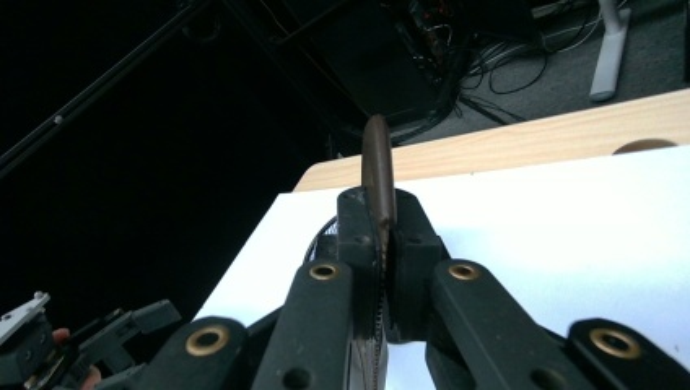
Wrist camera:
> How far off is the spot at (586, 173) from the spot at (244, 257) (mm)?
494
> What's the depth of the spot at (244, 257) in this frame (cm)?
59.7
